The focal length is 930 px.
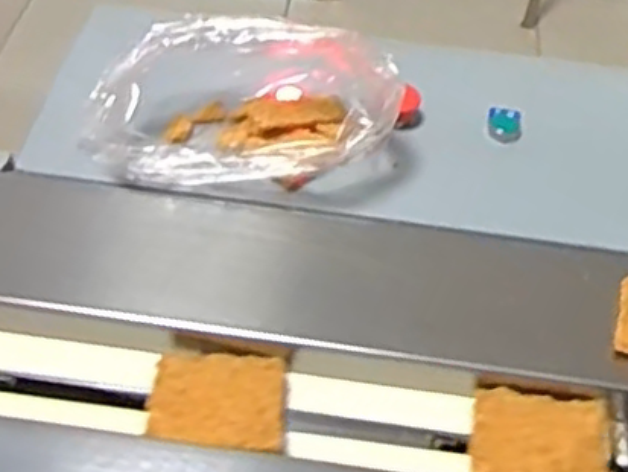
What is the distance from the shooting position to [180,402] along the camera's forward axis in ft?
2.075

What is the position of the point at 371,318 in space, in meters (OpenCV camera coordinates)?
(0.044, 0.063, 0.707)

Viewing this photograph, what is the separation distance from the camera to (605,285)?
68.6 cm

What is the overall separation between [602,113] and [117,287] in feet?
1.596

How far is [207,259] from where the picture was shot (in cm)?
70.7

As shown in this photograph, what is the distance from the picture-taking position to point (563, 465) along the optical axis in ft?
2.014

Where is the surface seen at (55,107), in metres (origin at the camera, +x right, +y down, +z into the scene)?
(-0.235, -0.117, 0.840)

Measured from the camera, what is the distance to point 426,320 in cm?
70.3

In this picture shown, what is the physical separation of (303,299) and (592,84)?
0.398m

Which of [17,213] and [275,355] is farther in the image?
[17,213]

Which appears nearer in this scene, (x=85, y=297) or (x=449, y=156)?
(x=85, y=297)

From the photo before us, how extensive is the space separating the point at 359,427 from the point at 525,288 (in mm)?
164

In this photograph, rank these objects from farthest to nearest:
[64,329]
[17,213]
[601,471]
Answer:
[17,213] > [64,329] > [601,471]

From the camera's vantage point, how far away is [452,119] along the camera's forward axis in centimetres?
85.4

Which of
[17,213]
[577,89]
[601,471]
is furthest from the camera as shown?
[577,89]

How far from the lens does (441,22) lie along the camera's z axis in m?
2.273

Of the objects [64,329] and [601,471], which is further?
[64,329]

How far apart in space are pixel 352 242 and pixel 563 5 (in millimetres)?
1787

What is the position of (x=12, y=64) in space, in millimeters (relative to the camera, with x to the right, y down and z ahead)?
(-661, -376, 2022)

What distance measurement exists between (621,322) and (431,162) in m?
0.239

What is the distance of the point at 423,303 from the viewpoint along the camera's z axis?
0.705 metres

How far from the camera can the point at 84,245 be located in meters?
0.744

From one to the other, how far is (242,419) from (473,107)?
1.300ft
